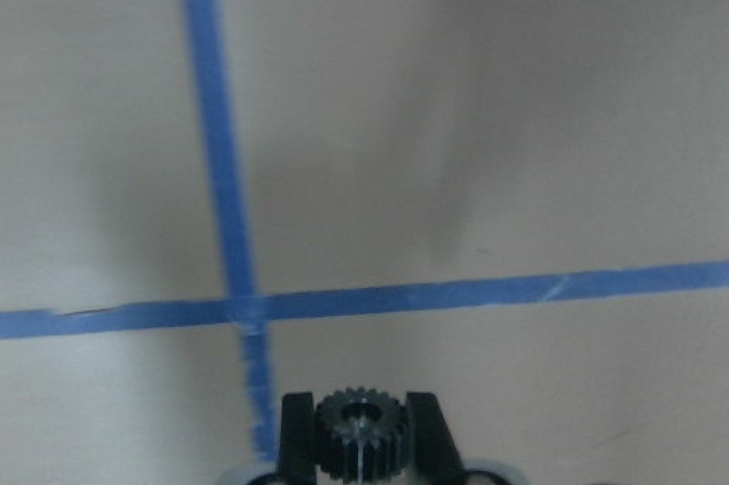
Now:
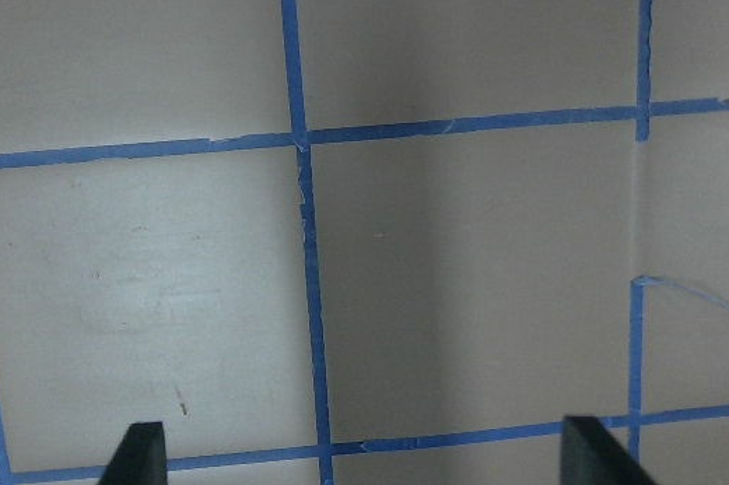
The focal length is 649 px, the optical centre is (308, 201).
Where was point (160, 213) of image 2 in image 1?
out of view
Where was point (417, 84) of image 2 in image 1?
[492, 204]
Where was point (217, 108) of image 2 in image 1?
[64, 249]
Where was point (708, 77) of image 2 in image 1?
out of view
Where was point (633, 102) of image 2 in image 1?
out of view
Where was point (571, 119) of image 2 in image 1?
out of view
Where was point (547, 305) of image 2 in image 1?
out of view
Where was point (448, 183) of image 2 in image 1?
[540, 390]
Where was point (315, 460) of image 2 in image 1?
out of view
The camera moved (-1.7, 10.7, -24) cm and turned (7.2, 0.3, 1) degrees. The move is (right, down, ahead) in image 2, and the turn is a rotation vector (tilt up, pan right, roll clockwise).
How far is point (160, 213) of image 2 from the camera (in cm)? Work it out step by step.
Same point in image 1: out of view, so can't triangulate
Depth ≈ 45.6 cm
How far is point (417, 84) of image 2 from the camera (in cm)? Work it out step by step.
Same point in image 1: (492, 204)
Lens distortion: small
With the camera's turn undone = (492, 204) rotated by (-7.2, -0.3, -1) degrees = (491, 283)
Parallax in y = 283 − 84 = 199 px
Pixels from centre = 283 − 201 = 82 px
Depth = (focal length × move down − pixels from centre × move ahead) / parallax = (649 × 10.7 − 82 × (-24)) / 199 = (6944.3 − (-1968)) / 199 = 8912.3 / 199 = 44.8 cm
